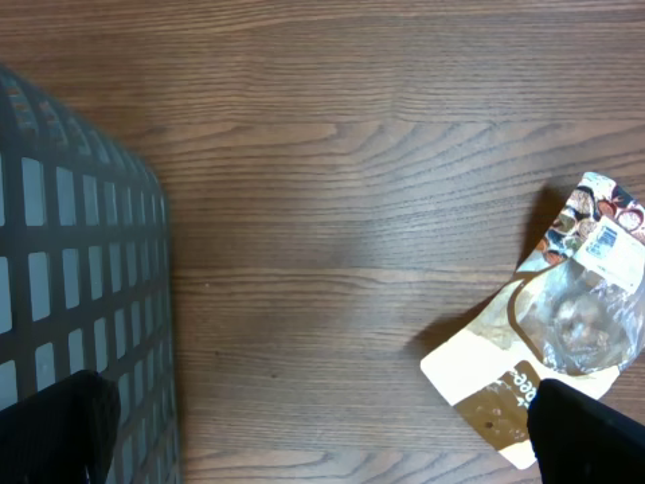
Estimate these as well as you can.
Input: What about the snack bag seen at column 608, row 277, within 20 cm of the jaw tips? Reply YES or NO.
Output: NO
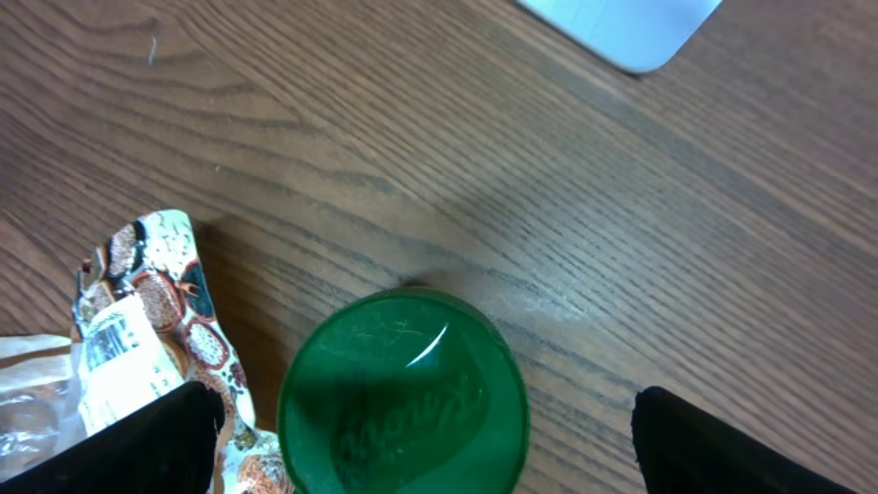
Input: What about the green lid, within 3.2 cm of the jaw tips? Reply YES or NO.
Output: YES
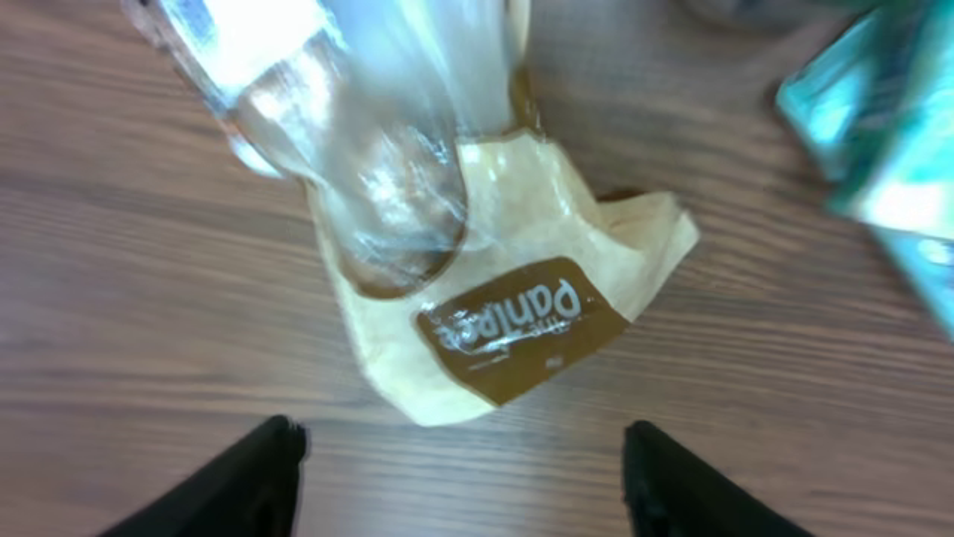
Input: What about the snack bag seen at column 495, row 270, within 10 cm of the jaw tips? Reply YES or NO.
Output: YES
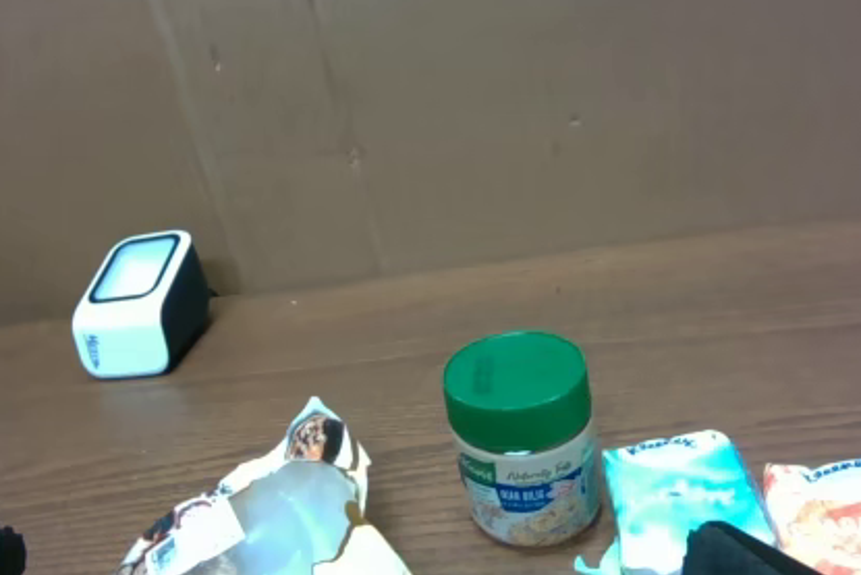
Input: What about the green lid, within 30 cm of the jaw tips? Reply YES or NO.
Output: YES
